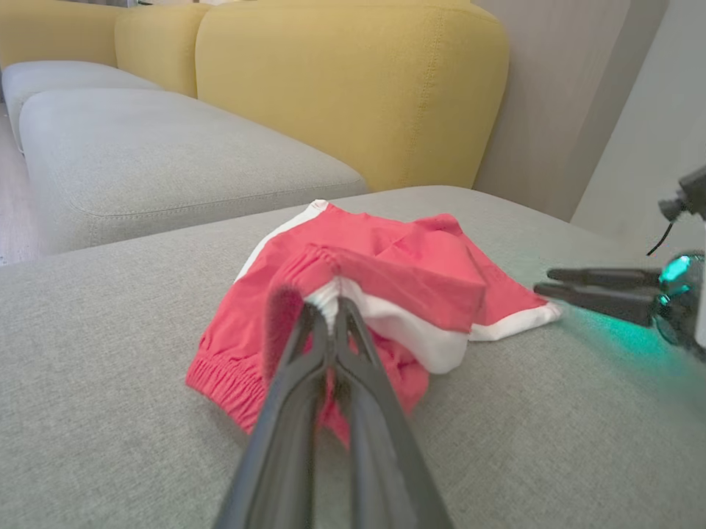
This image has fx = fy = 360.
Which is nearest the camera out of the surface at (x=223, y=321) and the yellow sofa backrest at (x=343, y=89)? -> surface at (x=223, y=321)
Compare the depth of the surface at (x=315, y=117) and the surface at (x=207, y=178). Which is farther? -> surface at (x=315, y=117)
Who's farther from the camera here, the surface at (x=610, y=502) or the surface at (x=16, y=439)? -> surface at (x=610, y=502)
What's the camera depth reading for the surface at (x=226, y=317)? [cm] Number only. -> 18.2
Can you estimate how far the yellow sofa backrest at (x=343, y=89) is from the surface at (x=315, y=117)? [cm] Number only. -> 11.6
I'd like the distance from the camera to the surface at (x=565, y=382). [cm] Number only. -> 24.9
What distance separates the surface at (x=226, y=317) from the surface at (x=207, y=178)? [cm] Number only. -> 46.0
